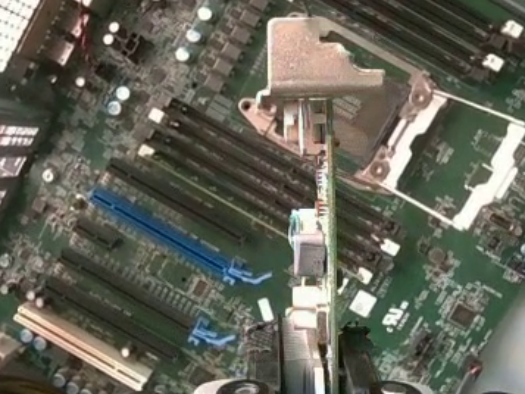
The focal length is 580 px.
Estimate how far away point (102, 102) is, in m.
0.337
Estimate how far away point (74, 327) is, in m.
0.342
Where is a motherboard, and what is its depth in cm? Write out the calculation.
Position in the image: (140, 255)
Edges: (57, 85), (521, 295)
Apparent size = √((521 - 57)² + (295 - 85)²) = 509 px
Real size ≈ 29.5 cm
Distance = focal length · real size / apparent size = 580 · 29.5 / 509 = 33.6 cm
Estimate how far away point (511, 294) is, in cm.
33.3
